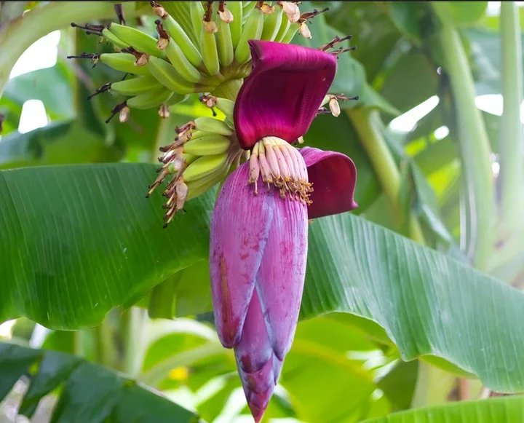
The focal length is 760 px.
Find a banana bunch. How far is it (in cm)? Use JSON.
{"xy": [197, 156], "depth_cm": 68.9}
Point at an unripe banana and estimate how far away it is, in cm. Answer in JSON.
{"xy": [172, 77], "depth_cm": 72.1}
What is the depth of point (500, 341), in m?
0.898
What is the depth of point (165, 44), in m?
0.684
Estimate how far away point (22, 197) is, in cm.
82.9
